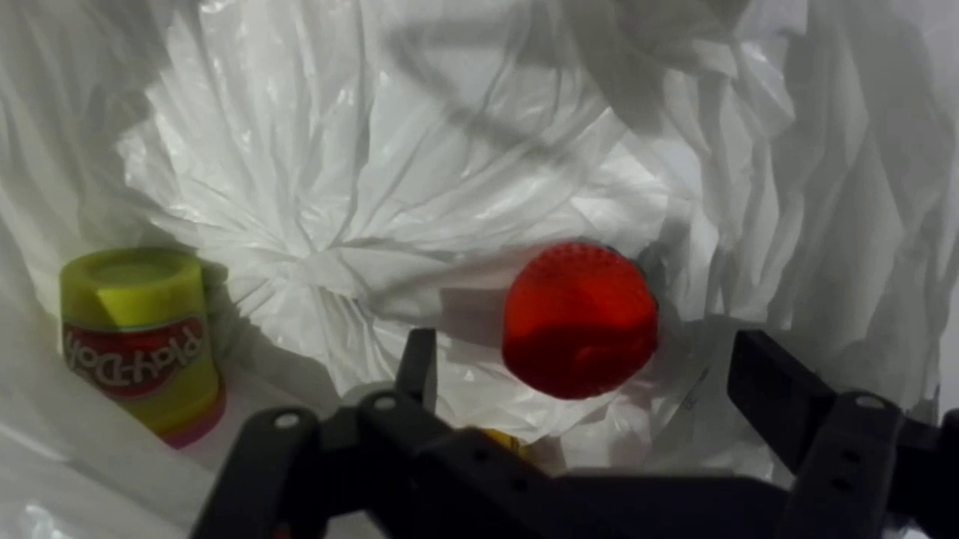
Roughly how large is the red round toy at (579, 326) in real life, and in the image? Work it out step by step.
Physical span ~ 4.5 cm
Endpoints: (578, 399), (582, 243)
Span in pixels = sqrt((582 - 578)**2 + (399 - 243)**2) = 156 px
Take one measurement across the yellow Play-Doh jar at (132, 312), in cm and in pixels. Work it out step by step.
Physical span ~ 6.1 cm
Endpoints: (121, 248), (153, 433)
Span in pixels = sqrt((153 - 121)**2 + (433 - 248)**2) = 188 px
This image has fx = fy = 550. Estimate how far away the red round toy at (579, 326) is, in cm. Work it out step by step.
Distance = focal length * physical span / span in pixels = 550 * 4.5 / 156 = 15.9 cm
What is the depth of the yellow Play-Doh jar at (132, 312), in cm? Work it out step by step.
Distance = focal length * physical span / span in pixels = 550 * 6.1 / 188 = 17.8 cm
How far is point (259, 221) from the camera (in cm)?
17.9
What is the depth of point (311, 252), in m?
0.180
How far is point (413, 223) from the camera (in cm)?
17.2
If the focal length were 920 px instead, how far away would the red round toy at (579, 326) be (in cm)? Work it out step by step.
Distance = focal length * physical span / span in pixels = 920 * 4.5 / 156 = 26.5 cm
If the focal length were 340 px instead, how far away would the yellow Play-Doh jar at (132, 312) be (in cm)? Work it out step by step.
Distance = focal length * physical span / span in pixels = 340 * 6.1 / 188 = 11.0 cm
